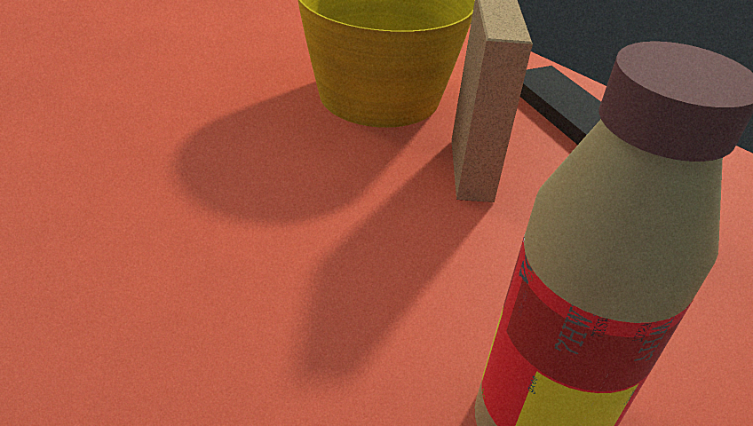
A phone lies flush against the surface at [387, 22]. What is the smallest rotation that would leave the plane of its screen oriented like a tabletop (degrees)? 78°
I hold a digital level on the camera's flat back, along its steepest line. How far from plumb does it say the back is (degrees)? 40°
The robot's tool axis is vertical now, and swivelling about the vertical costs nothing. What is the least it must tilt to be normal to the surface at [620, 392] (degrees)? 90°
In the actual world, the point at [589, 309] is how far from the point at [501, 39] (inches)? 5.7 inches
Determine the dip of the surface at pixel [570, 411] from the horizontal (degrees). 90°
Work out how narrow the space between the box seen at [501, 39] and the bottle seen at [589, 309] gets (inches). 3.9 inches
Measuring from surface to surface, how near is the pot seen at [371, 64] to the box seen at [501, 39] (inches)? 0.5 inches
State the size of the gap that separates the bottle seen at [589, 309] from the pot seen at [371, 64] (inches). 6.4 inches
